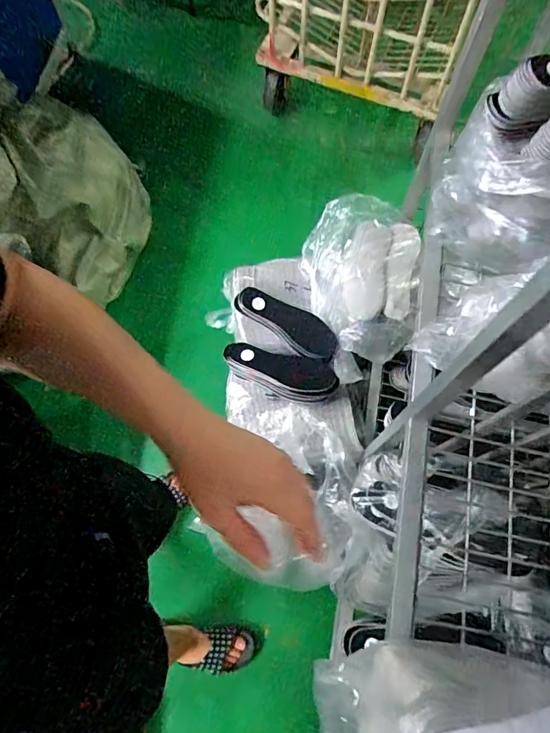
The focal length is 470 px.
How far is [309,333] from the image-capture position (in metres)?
1.032

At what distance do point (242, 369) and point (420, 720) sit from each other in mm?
694

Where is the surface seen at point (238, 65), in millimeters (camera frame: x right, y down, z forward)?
(-113, -949, 1506)

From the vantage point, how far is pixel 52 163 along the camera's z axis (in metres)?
1.148

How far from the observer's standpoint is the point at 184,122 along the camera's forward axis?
5.520 feet

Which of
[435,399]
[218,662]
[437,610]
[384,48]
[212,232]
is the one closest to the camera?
[435,399]

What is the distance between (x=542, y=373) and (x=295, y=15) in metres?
1.238

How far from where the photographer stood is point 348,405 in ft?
3.183

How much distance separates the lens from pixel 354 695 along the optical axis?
0.487 metres

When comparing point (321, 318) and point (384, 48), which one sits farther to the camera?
point (384, 48)

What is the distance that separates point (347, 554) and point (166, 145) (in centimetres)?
154.2

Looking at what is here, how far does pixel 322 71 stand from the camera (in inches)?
52.61

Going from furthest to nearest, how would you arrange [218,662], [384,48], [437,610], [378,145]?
[378,145] → [384,48] → [218,662] → [437,610]

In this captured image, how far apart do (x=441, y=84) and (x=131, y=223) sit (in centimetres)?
90.9

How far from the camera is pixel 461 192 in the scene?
2.268 ft

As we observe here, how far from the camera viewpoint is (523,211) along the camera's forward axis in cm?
62.0

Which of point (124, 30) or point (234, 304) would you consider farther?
point (124, 30)

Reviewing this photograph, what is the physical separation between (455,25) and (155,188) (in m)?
1.175

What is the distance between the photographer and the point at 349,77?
1327 mm

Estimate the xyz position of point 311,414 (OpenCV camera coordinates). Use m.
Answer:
(0.074, 0.099, 0.964)

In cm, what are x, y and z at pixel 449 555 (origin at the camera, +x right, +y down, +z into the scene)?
(27.8, 30.1, 74.6)

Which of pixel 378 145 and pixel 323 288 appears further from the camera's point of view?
pixel 378 145

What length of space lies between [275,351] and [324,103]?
923 mm
